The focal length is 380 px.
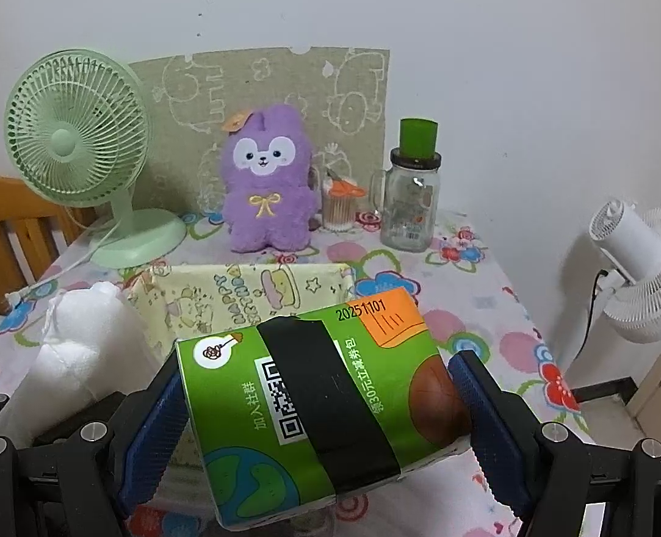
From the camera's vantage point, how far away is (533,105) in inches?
21.69

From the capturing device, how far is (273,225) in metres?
0.52

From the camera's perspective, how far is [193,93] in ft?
1.77

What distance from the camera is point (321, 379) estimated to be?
0.09 m

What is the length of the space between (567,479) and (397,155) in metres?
0.47

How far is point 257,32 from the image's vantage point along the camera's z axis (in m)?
0.49

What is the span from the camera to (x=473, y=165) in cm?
61.6

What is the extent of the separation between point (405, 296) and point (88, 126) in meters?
0.42

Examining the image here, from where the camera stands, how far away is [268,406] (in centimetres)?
8.8

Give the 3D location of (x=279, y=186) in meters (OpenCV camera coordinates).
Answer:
(-0.071, -0.114, 0.512)

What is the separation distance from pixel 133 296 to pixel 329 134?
0.42 m

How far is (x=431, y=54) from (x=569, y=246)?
1.673 feet

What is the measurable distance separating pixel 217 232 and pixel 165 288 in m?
0.27

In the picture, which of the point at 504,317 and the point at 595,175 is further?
the point at 595,175

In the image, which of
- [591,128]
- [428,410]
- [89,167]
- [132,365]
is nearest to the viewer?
[428,410]

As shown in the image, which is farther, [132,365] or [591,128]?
[591,128]

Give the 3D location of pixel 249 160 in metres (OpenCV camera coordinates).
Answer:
(-0.116, -0.154, 0.512)

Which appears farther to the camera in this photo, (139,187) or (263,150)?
(139,187)

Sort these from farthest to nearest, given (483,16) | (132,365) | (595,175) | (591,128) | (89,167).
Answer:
1. (595,175)
2. (591,128)
3. (483,16)
4. (89,167)
5. (132,365)

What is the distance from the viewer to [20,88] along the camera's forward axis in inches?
11.82

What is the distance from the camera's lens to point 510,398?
0.08m

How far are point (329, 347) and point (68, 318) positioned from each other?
0.09 m

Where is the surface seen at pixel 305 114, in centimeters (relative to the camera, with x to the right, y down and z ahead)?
(-4.0, -24.7, 56.7)
